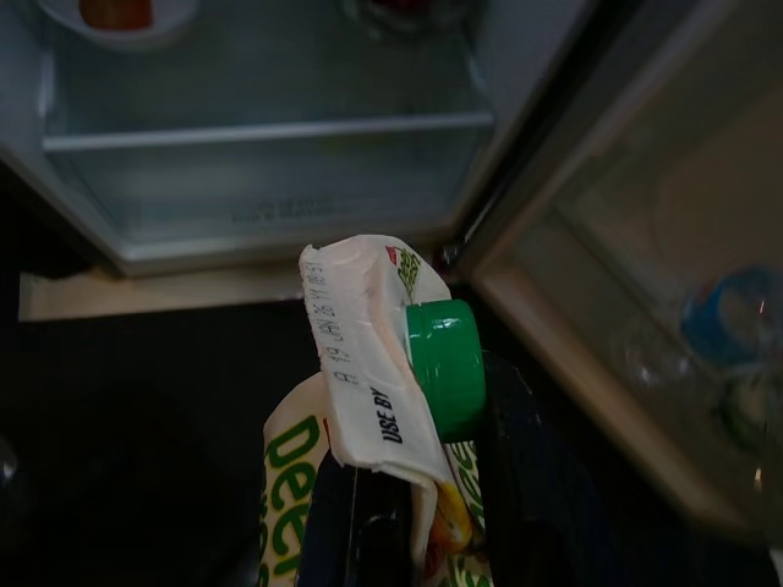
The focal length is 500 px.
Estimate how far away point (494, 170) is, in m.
0.564
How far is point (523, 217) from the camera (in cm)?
53.6
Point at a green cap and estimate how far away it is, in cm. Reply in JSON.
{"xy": [443, 368], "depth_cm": 8.5}
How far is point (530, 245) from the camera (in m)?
0.562
